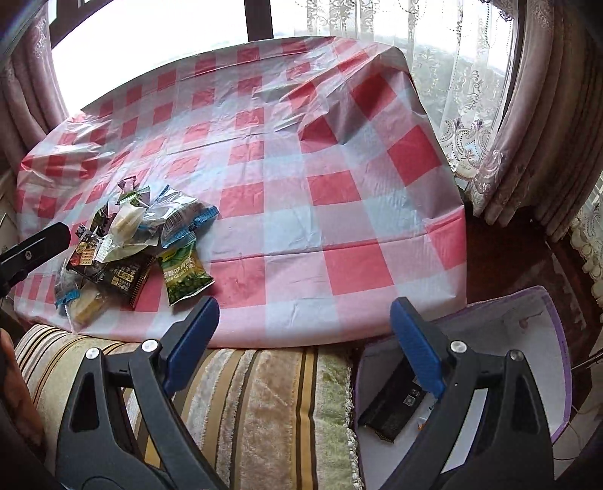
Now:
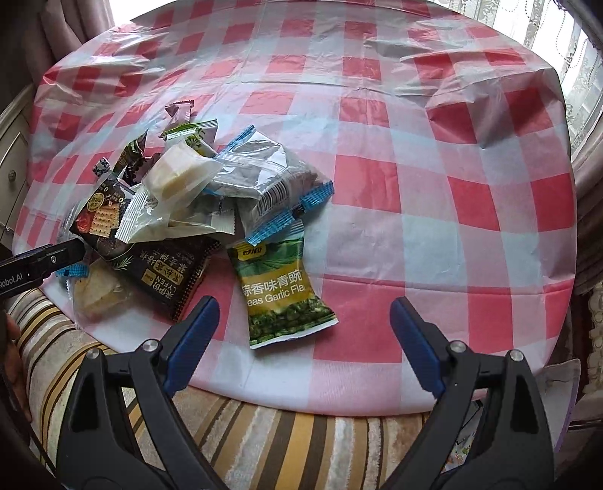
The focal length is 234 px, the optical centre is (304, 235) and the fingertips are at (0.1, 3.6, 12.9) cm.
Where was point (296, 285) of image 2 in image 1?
[188, 265]
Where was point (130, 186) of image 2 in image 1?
[102, 237]
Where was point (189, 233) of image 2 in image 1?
[134, 251]
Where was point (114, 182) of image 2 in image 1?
[91, 235]
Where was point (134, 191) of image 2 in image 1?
[104, 238]
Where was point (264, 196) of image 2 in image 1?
[166, 220]
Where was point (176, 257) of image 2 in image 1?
[130, 267]
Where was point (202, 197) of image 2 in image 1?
[142, 233]
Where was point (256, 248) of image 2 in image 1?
[171, 253]
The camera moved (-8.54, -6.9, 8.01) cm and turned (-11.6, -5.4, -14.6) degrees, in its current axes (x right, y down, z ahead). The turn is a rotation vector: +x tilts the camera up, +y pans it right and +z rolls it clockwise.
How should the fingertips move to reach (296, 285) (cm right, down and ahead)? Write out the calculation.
In image 1: (188, 265)
Lens distortion: small
Without the rotation = (188, 265) rotated by (11.6, 5.4, 14.6) degrees = (216, 191)
Shift in y = 191 − 285 = -94 px
Pixels from centre = 191 − 235 = -44 px
Depth = (focal length × move down − pixels from centre × move ahead) ÷ shift = (234 × (-6.9) − (-44) × 8.01) ÷ (-94) = (-1614.6 − (-352.44)) ÷ (-94) = -1262.16 ÷ (-94) = 13.4 cm
Right of the camera = (x − centre x) × depth ÷ focal length = (296 − 304) × 13.4 ÷ 234 = -0.5 cm
Down from the camera = (y − centre y) × depth ÷ focal length = (285 − 235) × 13.4 ÷ 234 = 2.9 cm
From the fingertips = (right, down, depth) − fingertips = (-0.5, 2.9, 13.4) − (0.1, 3.6, 12.9) = (-0.6, -0.7, 0.5) cm
Would closing now pinch that exact spot? maybe
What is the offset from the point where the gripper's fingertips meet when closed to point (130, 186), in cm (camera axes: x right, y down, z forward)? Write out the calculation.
In image 1: (102, 237)
Lens distortion: too large to triangulate
Depth by eye ≈ 17.3 cm
Right of the camera ≈ -16.5 cm
Down from the camera ≈ -4.7 cm
From the fingertips = (right, down, depth) − fingertips = (-16.5, -4.7, 17.3) − (0.1, 3.6, 12.9) = (-16.6, -8.3, 4.4) cm
Would closing now pinch that exact spot? no
